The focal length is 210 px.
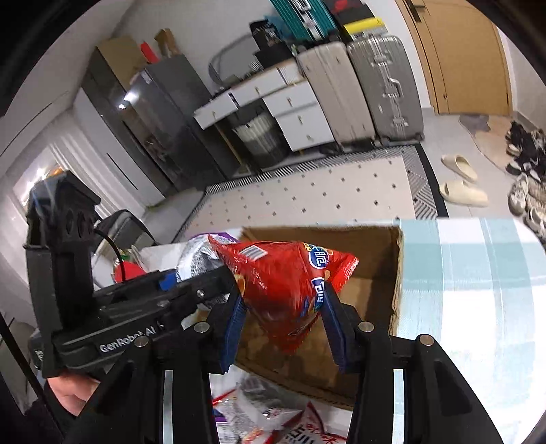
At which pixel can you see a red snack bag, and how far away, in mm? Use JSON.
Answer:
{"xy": [287, 287], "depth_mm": 106}

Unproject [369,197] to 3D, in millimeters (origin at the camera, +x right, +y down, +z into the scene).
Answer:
(492, -220, 1110)

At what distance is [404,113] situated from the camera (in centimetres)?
109.3

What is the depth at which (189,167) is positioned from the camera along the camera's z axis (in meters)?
2.21

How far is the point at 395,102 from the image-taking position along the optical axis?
1.06 metres

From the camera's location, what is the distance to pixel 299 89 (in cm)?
124.0

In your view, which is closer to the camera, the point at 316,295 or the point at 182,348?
the point at 182,348

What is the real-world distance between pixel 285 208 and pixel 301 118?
741 mm

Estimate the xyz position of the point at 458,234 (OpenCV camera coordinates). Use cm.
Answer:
(27.9, -0.4, 24.7)

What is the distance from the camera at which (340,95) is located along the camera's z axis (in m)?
1.18

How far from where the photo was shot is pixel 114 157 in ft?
7.88

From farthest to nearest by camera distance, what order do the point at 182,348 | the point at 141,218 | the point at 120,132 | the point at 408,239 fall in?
the point at 141,218, the point at 120,132, the point at 408,239, the point at 182,348

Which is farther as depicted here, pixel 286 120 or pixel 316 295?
pixel 286 120

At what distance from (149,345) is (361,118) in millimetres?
1631

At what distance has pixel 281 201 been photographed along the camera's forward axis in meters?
1.47

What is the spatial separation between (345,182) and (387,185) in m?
0.29

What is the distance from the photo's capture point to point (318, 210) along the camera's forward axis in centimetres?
123.7

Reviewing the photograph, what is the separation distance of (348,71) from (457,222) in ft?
4.28
